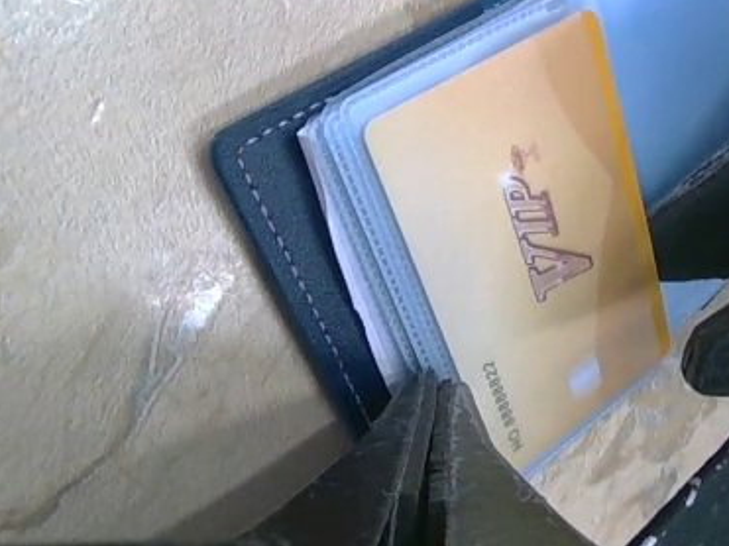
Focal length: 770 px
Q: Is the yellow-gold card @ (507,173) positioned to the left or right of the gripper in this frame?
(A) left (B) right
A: (B)
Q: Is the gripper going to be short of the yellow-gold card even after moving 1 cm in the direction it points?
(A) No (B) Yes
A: (B)
